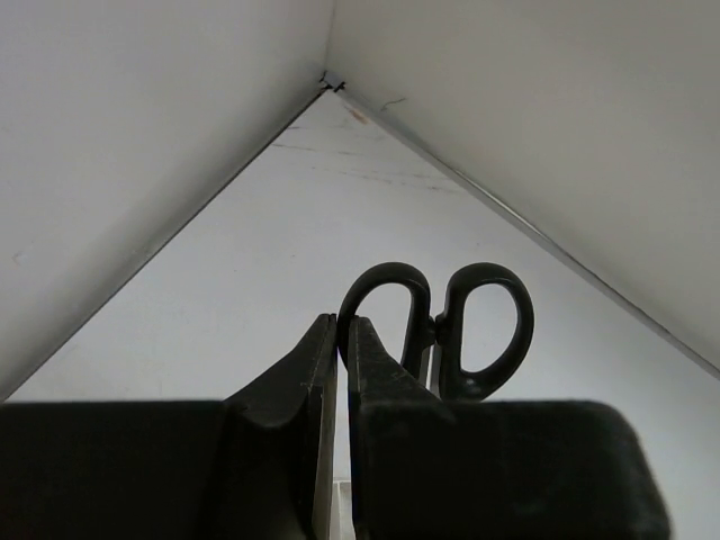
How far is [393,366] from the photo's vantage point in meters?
0.098

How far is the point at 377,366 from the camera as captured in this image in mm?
97

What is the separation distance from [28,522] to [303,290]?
479 mm

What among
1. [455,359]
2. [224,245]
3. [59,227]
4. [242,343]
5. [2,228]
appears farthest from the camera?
[224,245]

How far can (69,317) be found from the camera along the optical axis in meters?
0.436

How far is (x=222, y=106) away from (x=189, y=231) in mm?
140

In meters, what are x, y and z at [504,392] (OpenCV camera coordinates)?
(0.172, 0.140, 0.532)

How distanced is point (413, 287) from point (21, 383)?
1.436 ft

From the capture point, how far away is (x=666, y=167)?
47.2 centimetres

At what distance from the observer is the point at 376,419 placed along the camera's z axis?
1.32 inches

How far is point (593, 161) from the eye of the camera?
516 millimetres

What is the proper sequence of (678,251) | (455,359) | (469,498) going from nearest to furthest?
1. (469,498)
2. (455,359)
3. (678,251)

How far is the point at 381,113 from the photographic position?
638 millimetres

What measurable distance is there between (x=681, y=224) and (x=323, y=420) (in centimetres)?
57.4

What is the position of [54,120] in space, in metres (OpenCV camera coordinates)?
(-0.204, -0.103, 0.289)

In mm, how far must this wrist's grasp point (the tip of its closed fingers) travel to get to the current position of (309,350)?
41

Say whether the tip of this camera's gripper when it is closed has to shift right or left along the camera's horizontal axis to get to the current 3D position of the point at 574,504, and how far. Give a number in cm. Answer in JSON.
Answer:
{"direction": "right", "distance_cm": 2.0}

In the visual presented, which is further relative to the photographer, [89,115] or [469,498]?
[89,115]

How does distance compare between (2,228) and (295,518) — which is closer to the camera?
(295,518)

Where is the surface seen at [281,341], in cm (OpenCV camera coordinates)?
(-8.8, 7.1, 48.0)

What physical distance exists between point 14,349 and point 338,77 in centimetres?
51.9

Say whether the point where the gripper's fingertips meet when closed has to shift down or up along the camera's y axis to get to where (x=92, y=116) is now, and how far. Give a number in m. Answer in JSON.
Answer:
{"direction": "up", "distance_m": 0.132}

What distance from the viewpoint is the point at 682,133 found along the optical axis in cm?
43.8

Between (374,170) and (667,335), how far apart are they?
19.45 inches

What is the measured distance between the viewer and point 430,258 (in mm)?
568

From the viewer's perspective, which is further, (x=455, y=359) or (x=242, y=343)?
(x=242, y=343)

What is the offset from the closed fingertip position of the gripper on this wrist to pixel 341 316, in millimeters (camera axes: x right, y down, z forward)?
(-1, -3, -5)
